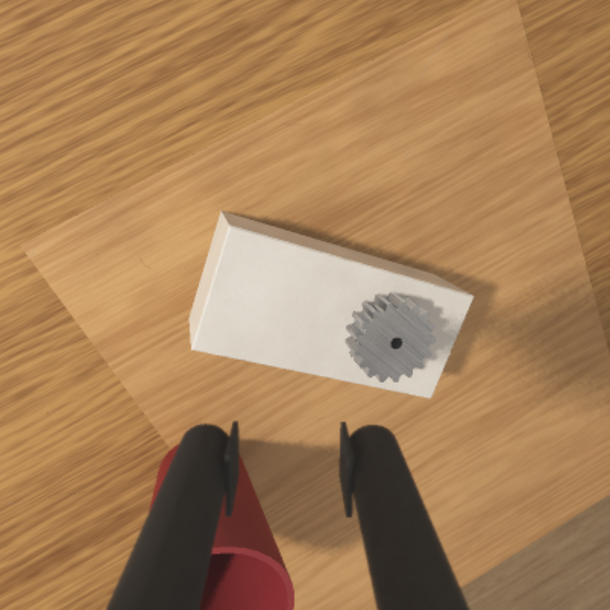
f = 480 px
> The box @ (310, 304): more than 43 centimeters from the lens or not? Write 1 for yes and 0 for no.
0
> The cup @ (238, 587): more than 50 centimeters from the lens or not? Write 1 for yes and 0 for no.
0
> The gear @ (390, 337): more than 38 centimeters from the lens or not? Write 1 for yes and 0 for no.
0
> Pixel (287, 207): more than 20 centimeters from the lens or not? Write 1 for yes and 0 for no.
1
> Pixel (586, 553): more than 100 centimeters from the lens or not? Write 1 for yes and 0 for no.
1
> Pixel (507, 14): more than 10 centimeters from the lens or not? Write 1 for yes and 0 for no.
1
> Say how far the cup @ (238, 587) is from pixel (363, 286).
16.2 centimeters.
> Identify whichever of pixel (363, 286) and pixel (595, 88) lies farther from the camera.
Pixel (595, 88).
